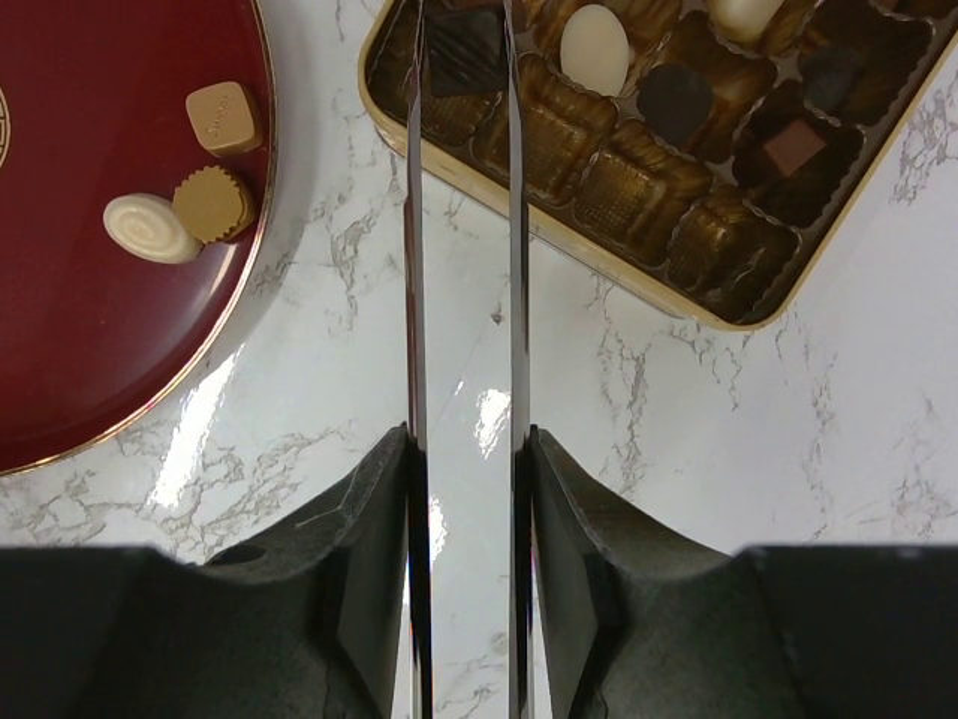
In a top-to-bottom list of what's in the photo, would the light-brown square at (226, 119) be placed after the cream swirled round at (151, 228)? no
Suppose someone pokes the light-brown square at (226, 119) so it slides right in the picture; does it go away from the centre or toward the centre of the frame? toward the centre
